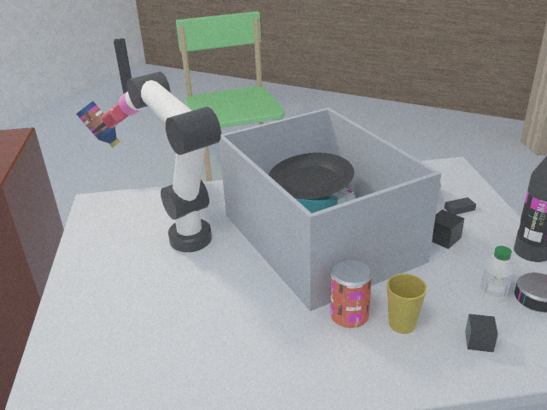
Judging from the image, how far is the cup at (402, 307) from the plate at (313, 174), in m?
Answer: around 0.42 meters
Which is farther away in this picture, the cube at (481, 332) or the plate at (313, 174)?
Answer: the plate
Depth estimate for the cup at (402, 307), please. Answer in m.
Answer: around 0.98 meters
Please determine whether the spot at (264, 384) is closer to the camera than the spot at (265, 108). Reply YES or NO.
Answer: YES
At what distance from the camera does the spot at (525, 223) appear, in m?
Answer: around 1.17 meters
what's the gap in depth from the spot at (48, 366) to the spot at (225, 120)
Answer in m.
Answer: around 1.63 meters
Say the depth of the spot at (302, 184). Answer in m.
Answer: around 1.27 meters
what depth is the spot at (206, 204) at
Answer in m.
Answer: around 1.24 meters
